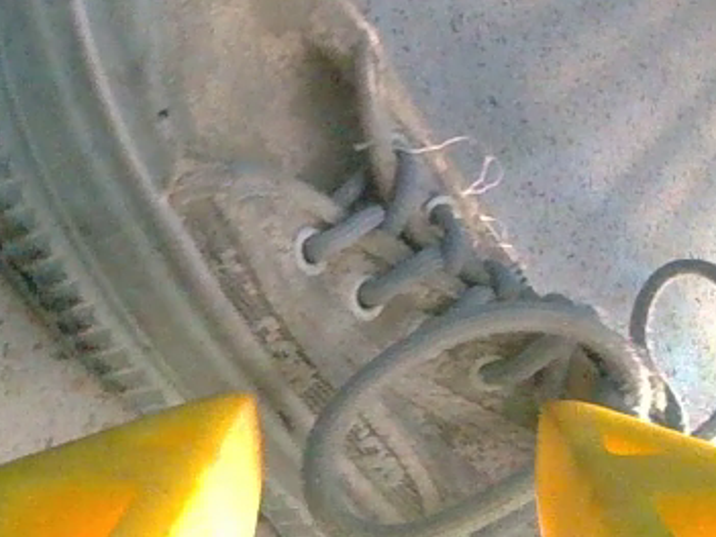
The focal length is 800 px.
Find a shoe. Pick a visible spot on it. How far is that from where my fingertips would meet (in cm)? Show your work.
Where the fingertips would meet: pixel (398, 444), depth ≈ 9.3 cm
Shoe: pixel (186, 148), depth ≈ 13.4 cm
Ahead = object depth - fingertip depth = 13.4 - 9.3 = 4.1 cm
Right of the fingertips ≈ -3.5 cm
Down from the fingertips ≈ -3.5 cm
Distance = √(ahead² + right² + down²) = √(4.1² + (-3.5)² + (-3.5)²) = 6.4 cm
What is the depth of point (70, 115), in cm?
12.6
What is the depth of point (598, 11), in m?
0.410
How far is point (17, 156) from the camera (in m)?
0.131
